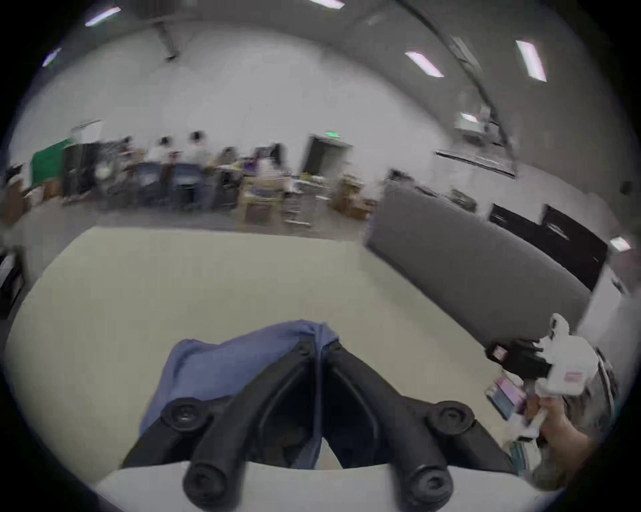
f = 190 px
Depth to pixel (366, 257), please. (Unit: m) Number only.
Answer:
1.224
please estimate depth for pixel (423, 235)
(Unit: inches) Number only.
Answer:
37.5
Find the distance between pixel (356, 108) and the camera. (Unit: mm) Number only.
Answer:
5077
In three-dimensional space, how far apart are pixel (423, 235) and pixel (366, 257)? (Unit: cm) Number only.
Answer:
40.4
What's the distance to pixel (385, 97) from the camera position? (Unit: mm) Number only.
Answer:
5147
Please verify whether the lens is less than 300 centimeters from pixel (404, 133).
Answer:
No.
